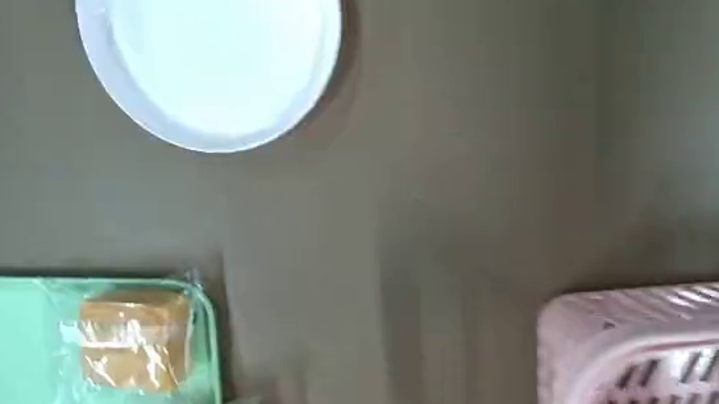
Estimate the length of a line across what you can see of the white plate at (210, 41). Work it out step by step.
Physical size ≈ 18.6 cm
Edges: (84, 51), (339, 51)
Size in the image = 339 − 84 = 255 px
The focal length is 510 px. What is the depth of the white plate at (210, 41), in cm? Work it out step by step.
Distance = focal length × physical size ÷ size in the image = 510 × 18.6 ÷ 255 = 37.2 cm
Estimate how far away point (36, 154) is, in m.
0.40
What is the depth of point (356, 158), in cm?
39.8
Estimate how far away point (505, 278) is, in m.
0.42
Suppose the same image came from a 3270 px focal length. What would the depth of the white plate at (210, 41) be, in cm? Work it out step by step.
Distance = focal length × physical size ÷ size in the image = 3270 × 18.6 ÷ 255 = 238.5 cm
